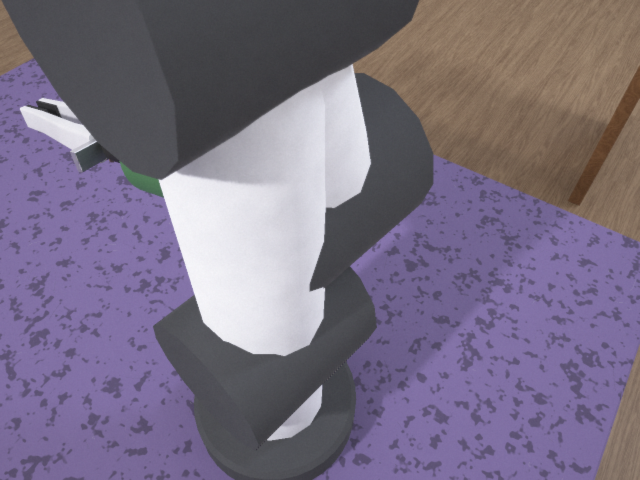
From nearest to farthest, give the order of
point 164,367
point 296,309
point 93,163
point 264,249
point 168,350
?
point 264,249, point 296,309, point 168,350, point 93,163, point 164,367

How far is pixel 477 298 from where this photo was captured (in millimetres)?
533

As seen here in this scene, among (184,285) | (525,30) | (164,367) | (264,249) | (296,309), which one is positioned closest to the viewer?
(264,249)

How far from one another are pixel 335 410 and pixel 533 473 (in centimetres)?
16.6

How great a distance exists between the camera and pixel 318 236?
25.9cm

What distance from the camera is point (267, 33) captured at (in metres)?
0.143

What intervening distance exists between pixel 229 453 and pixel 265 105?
31.4 centimetres

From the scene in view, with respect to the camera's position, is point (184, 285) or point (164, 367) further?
point (184, 285)

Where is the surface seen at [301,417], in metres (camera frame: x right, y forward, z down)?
(-0.014, 0.393, 0.130)

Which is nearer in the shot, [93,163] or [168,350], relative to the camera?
[168,350]

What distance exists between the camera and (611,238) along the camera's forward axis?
585 millimetres

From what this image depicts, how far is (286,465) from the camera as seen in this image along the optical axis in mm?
396

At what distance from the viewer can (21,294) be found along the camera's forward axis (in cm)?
53.0

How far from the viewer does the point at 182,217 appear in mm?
228

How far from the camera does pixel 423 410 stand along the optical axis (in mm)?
459

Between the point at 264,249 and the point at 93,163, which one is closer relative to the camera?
the point at 264,249

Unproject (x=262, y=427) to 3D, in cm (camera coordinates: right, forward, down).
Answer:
(-3.3, 30.7, 10.7)

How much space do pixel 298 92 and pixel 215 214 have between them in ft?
0.202

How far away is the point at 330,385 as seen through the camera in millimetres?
436

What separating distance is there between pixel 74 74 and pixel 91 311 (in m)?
0.395

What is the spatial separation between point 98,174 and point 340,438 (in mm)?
428

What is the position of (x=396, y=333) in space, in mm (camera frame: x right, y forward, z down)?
(72, 507, 88)
